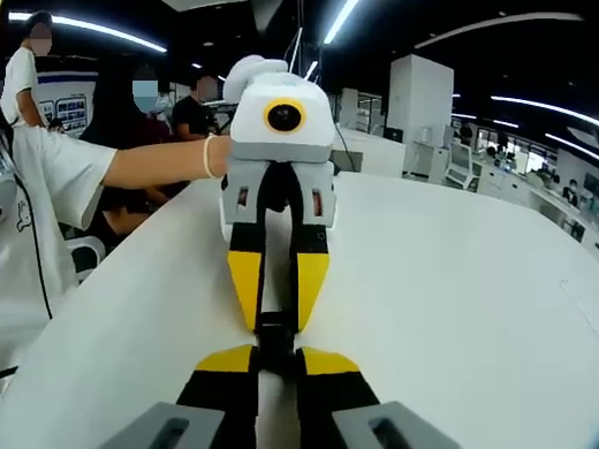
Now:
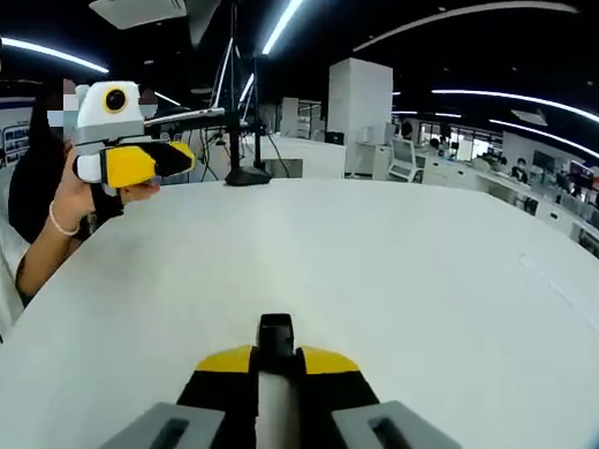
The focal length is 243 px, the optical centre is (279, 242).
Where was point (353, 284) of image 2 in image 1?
[415, 287]
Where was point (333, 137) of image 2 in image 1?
[392, 133]
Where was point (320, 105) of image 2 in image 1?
[381, 99]
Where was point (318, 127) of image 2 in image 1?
[378, 121]
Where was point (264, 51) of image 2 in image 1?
[325, 40]
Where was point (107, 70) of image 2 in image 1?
[165, 50]
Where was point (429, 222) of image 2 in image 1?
[484, 235]
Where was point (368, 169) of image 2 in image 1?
[424, 170]
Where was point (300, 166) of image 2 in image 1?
[359, 159]
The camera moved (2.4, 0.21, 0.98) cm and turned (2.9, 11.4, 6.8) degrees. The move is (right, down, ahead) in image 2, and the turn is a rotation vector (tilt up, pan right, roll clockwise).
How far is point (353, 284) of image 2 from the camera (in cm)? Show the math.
Match in image 1: (415, 287)
Lens distortion: too large to triangulate
Estimated depth ~ 20.6 cm
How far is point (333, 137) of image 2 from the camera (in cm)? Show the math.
Match in image 1: (392, 133)
Lens distortion: too large to triangulate
Estimated depth ~ 453.2 cm
